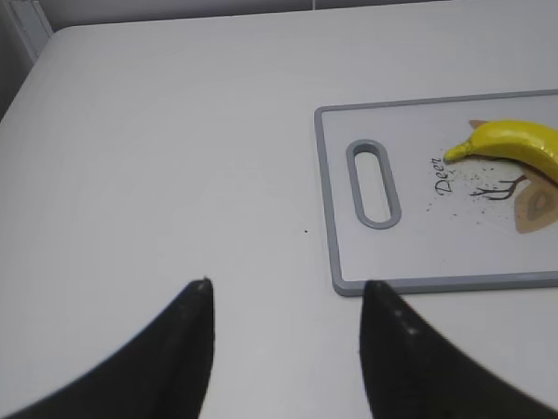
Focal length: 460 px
Q1. How far into the scene is the surface at x=67, y=376, counting from the camera? Roughly is fine.
A1. approximately 14 inches

Q2. Which sits closer to the camera, the surface at x=210, y=237 or the surface at x=116, y=68, in this frame?
A2. the surface at x=210, y=237

Q3. Please tell me the depth of the surface at x=500, y=33 as seen from the camera. Roughly is fine.
A3. approximately 23 inches

Q4. Distance between the surface at x=541, y=278 and the surface at x=500, y=33 please
Roughly is fine.
A4. approximately 14 inches

